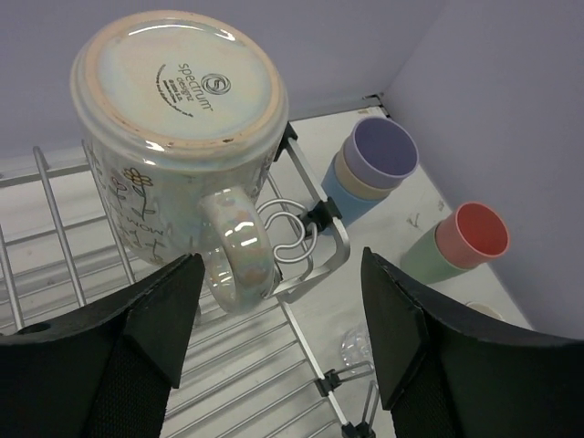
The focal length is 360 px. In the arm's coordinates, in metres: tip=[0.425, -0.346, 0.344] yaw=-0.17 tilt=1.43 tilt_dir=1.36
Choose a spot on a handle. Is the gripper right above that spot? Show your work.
Handle: pixel (240, 269)
Where the gripper would land: (268, 294)
Error right in the image: about -0.016 m
Error up in the image: about 0.003 m
Image right, in the arm's axes = (cos(yaw), sin(yaw)) = (cos(-0.17), sin(-0.17)) = (0.986, -0.169)
Image up, in the arm's axes = (-sin(yaw), cos(yaw)) = (0.169, 0.986)
Move = error right * image right + error up * image up = -0.016 * (0.986, -0.169) + 0.003 * (0.169, 0.986) = (-0.015, 0.006) m
Target = tip + move = (0.425, -0.346) + (-0.015, 0.006) = (0.410, -0.340) m
Distance to move = sqrt((-0.015)^2 + 0.006^2) = 0.016 m
Lined up (within 0.02 m)? 0.016 < 0.02, so yes
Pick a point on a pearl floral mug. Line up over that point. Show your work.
Pearl floral mug: pixel (181, 99)
Where the gripper would land: (268, 294)
Error right in the image: about -0.050 m
Error up in the image: about 0.056 m
Image right, in the arm's axes = (cos(yaw), sin(yaw)) = (cos(-0.17), sin(-0.17)) = (0.986, -0.169)
Image up, in the arm's axes = (-sin(yaw), cos(yaw)) = (0.169, 0.986)
Move = error right * image right + error up * image up = -0.050 * (0.986, -0.169) + 0.056 * (0.169, 0.986) = (-0.040, 0.064) m
Target = tip + move = (0.425, -0.346) + (-0.040, 0.064) = (0.385, -0.282) m
Distance to move = sqrt((-0.040)^2 + 0.064^2) = 0.075 m
Lined up already (within 0.02 m)? 0.075 >= 0.02, so no
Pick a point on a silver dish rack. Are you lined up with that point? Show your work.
Silver dish rack: pixel (248, 360)
Where the gripper would land: (268, 294)
Error right in the image: about 0.049 m (as if seen from straight overhead; perspective puts the point's pixel left of the landing spot)
Error up in the image: about 0.036 m (as if seen from straight overhead; perspective puts the point's pixel below the landing spot)
Image right, in the arm's axes = (cos(yaw), sin(yaw)) = (cos(-0.17), sin(-0.17)) = (0.986, -0.169)
Image up, in the arm's axes = (-sin(yaw), cos(yaw)) = (0.169, 0.986)
Move = error right * image right + error up * image up = 0.049 * (0.986, -0.169) + 0.036 * (0.169, 0.986) = (0.054, 0.027) m
Target = tip + move = (0.425, -0.346) + (0.054, 0.027) = (0.479, -0.319) m
Distance to move = sqrt(0.054^2 + 0.027^2) = 0.060 m
Lined up (within 0.02 m)? 0.060 >= 0.02, so no
